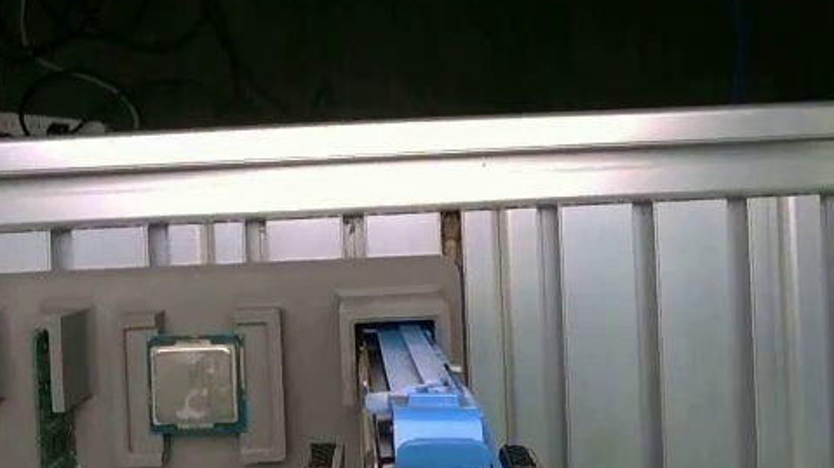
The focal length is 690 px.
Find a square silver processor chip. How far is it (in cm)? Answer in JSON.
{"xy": [195, 371], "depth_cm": 26.1}
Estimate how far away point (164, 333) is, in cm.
26.8
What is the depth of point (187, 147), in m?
0.280
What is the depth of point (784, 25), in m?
1.130
